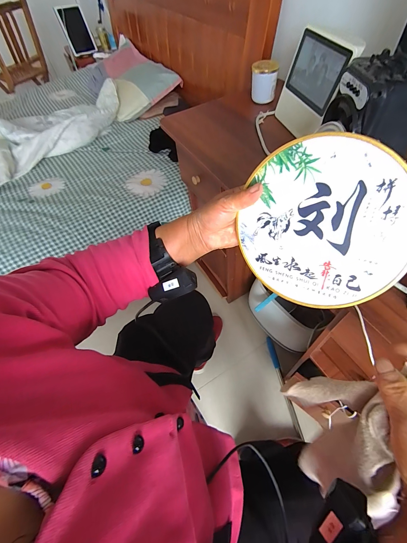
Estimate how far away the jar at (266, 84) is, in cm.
71.7
